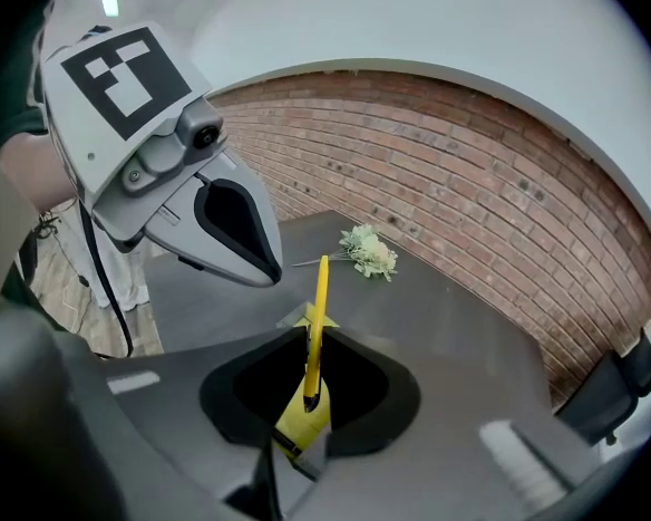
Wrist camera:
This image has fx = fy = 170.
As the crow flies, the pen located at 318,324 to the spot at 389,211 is 0.686 m.
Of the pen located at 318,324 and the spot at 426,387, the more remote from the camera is the spot at 426,387.
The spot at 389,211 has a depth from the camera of 0.686 m.
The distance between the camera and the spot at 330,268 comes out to 0.486 m.
